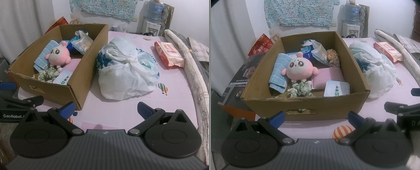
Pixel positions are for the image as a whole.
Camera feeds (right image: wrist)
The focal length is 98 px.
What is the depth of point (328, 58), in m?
0.37
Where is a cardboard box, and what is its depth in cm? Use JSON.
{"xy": [302, 104], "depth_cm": 18.6}
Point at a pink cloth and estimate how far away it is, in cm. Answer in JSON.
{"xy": [328, 77], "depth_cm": 31.1}
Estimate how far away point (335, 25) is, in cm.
151.6
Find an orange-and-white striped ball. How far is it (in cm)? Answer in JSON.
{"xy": [341, 131], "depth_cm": 23.1}
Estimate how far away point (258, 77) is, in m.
0.25
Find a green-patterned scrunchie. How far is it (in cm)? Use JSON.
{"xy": [301, 89], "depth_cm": 27.4}
